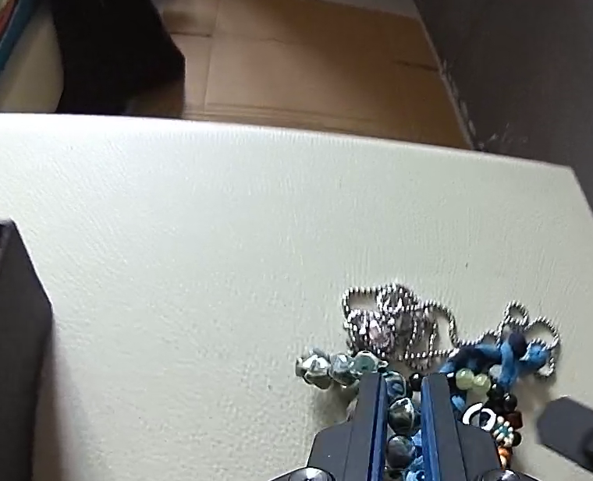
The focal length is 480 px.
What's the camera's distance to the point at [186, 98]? roughly 83.8cm
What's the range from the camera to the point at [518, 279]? roughly 22.1cm
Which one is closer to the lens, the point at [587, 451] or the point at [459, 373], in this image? the point at [587, 451]
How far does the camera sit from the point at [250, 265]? roughly 19.6cm
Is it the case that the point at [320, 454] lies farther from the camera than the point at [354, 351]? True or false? false
